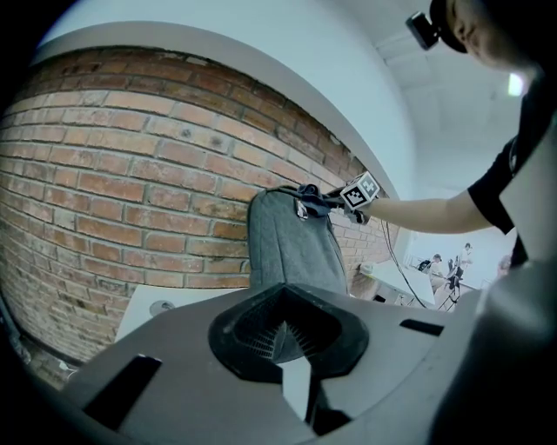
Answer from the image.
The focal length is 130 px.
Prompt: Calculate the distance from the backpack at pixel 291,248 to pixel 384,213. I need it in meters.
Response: 0.288 meters

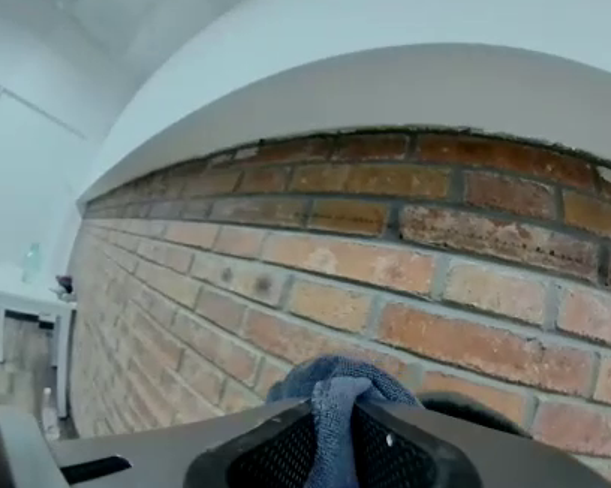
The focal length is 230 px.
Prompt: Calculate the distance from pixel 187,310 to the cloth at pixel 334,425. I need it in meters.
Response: 0.395 meters

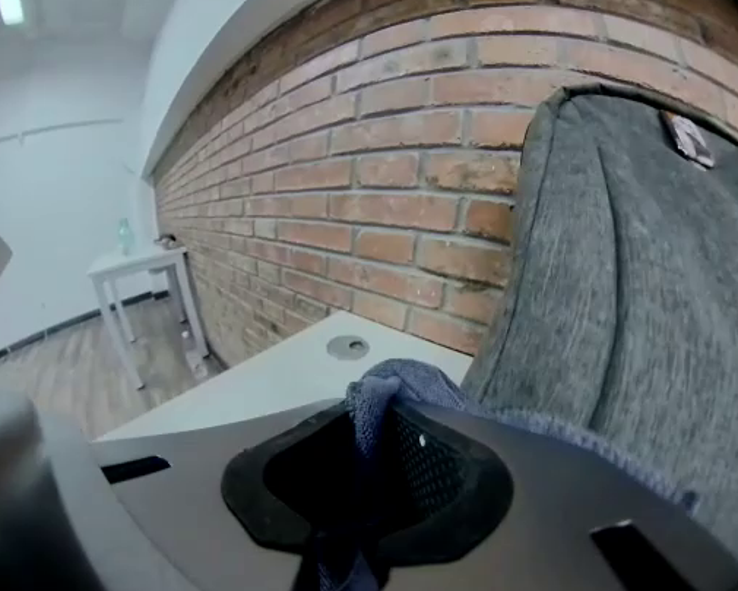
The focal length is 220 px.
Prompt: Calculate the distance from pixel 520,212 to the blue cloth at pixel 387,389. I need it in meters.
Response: 0.122 meters

